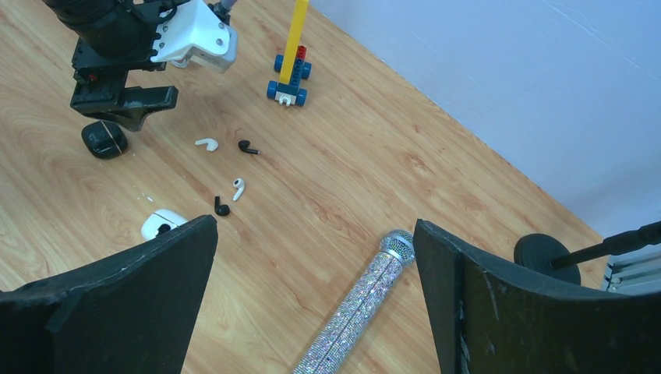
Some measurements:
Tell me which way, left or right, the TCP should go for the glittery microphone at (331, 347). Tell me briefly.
Right, I think.
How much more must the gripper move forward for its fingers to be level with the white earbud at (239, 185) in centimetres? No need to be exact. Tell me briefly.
Approximately 21 cm.
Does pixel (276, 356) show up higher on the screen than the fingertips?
No.
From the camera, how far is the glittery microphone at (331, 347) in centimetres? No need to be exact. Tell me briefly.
About 36 cm.
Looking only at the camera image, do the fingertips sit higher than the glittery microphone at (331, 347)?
Yes.
